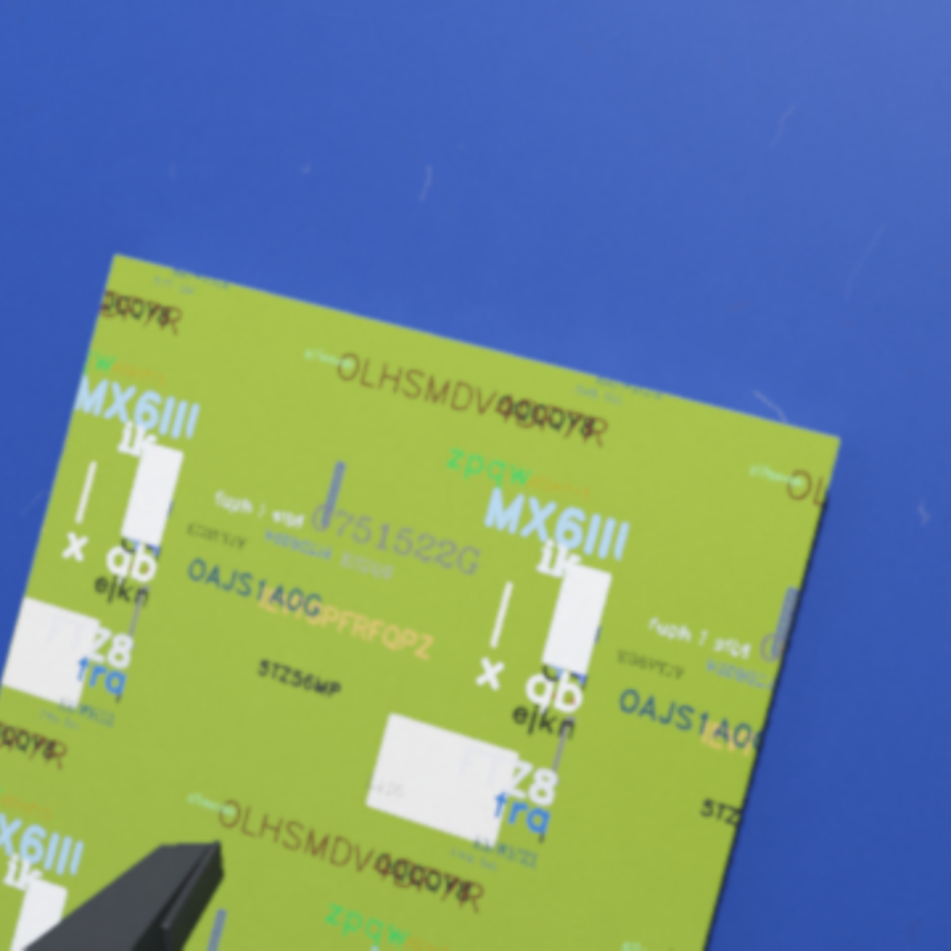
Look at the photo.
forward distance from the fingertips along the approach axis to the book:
8.9 centimetres
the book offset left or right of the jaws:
left 4.8 centimetres
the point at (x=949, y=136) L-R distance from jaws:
right 6.2 centimetres
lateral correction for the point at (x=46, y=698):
left
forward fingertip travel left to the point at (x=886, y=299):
9.7 centimetres
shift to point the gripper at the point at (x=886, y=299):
right 5.0 centimetres / up 6.2 centimetres
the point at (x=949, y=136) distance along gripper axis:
10.2 centimetres
